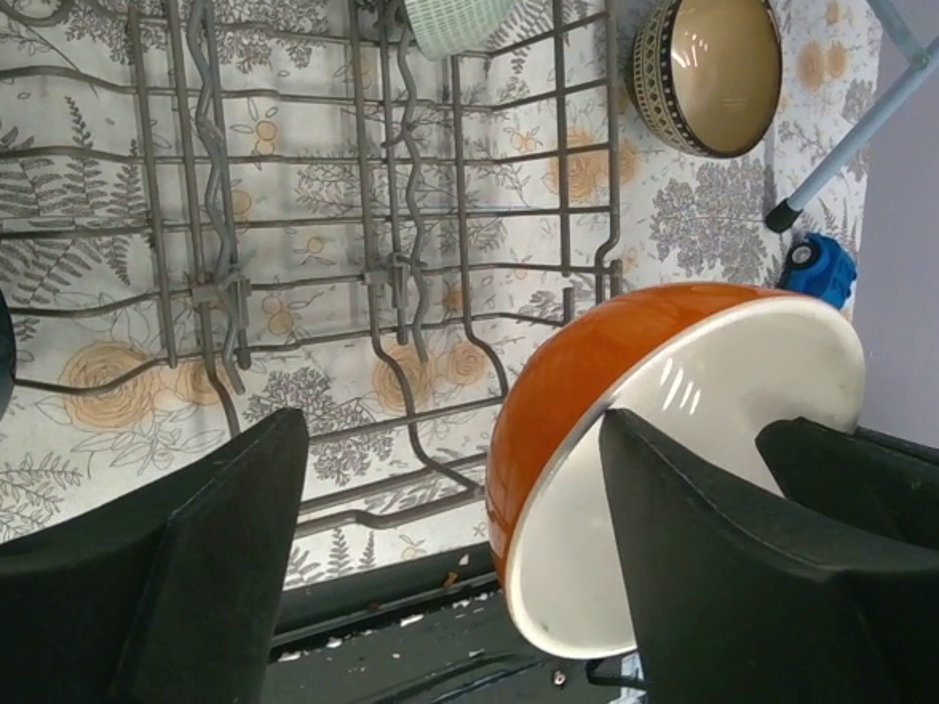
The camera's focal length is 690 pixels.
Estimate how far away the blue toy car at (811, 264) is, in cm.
54.0
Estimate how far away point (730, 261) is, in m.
0.53
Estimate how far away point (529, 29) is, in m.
0.40
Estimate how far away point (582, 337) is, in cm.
16.4
